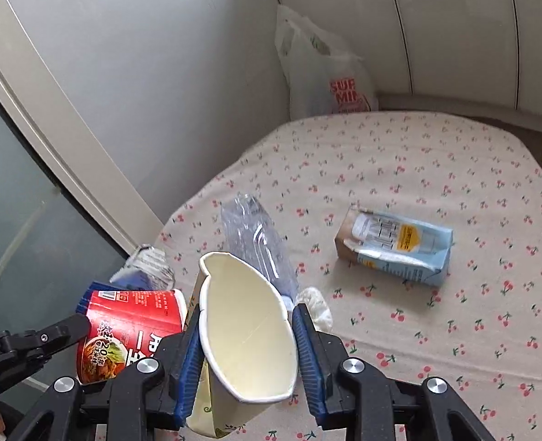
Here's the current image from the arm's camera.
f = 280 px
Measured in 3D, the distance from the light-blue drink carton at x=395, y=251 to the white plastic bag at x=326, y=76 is 69.3 centimeters.
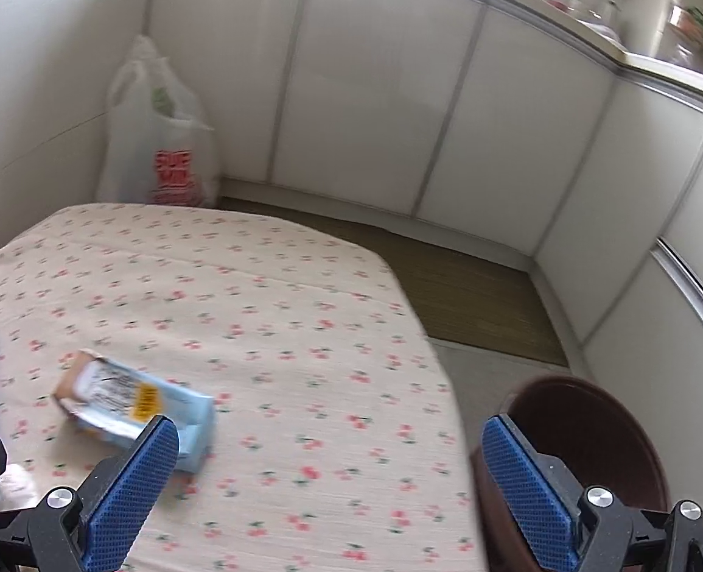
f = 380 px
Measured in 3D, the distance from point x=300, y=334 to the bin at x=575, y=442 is 35.9 centimeters.
